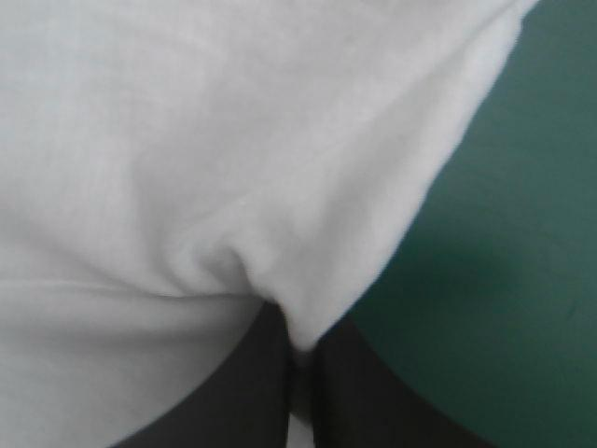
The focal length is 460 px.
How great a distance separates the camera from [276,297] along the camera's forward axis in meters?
0.11

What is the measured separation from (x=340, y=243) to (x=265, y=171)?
24mm

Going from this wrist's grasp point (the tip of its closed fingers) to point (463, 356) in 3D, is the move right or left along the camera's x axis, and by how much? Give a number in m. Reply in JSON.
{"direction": "right", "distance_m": 0.041}

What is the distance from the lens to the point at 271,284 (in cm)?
10.8

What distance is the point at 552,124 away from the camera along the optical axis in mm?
105

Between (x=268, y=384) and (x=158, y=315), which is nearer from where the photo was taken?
(x=268, y=384)

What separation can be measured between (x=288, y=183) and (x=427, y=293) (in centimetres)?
4.4

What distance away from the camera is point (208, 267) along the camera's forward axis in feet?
0.36

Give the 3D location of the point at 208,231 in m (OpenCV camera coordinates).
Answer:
(-0.021, 0.007, 0.110)

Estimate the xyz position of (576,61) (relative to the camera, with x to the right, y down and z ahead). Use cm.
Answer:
(6.1, -3.1, 10.2)

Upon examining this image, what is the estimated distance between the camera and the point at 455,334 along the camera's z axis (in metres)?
0.12

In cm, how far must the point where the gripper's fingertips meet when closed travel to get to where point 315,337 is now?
2.6

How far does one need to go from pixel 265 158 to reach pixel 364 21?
0.04 meters

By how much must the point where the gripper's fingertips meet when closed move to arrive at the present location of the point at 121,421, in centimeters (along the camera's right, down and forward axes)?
(-4.8, 2.6, 0.1)

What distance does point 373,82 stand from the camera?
10.5cm

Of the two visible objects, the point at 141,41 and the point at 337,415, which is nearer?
the point at 337,415

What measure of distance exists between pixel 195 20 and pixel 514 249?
0.09 meters

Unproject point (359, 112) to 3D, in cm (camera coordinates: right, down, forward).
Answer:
(1.4, -2.1, 10.7)

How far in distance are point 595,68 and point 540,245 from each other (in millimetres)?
41

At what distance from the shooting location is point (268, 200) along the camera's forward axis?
0.11m

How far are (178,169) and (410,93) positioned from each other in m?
0.06

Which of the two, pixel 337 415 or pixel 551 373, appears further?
pixel 551 373

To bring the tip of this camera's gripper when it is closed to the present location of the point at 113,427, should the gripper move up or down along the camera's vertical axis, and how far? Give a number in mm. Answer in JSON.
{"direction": "down", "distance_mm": 28}

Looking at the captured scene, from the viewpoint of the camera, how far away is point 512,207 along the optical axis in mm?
110

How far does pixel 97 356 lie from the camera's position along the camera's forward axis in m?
0.12
